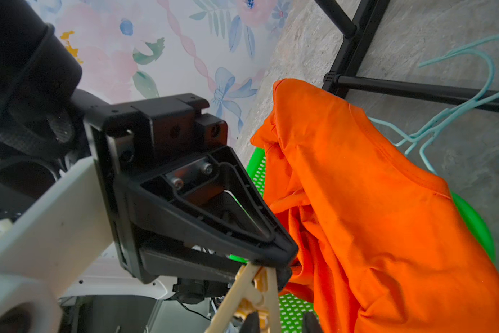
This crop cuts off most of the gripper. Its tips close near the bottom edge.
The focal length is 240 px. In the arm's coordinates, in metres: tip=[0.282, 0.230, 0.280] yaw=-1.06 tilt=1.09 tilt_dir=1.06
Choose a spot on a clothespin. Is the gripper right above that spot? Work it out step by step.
Clothespin: pixel (257, 297)
Where the gripper would land: (419, 312)
Error right in the picture ≈ -0.014 m
Error up in the picture ≈ 0.010 m
Picture right, in the arm's axes = (cos(yaw), sin(yaw)) = (cos(-1.06), sin(-1.06)) = (0.489, -0.872)
Picture up, in the arm's axes = (-sin(yaw), cos(yaw)) = (0.872, 0.489)
Move = error right × picture right + error up × picture up = -0.014 × (0.489, -0.872) + 0.010 × (0.872, 0.489) = (0.002, 0.017) m
New position = tip + move = (0.282, 0.230) + (0.002, 0.017) = (0.284, 0.247) m
Length of the move = √(0.002² + 0.017²) = 0.017 m
Lined up (within 0.02 m)? 0.017 < 0.02, so yes
